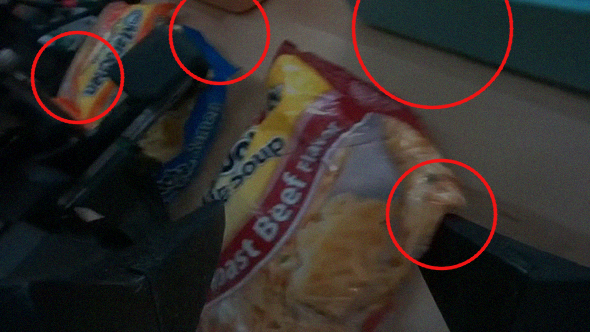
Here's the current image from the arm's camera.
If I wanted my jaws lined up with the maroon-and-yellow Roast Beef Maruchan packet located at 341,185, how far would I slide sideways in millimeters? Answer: right: 5
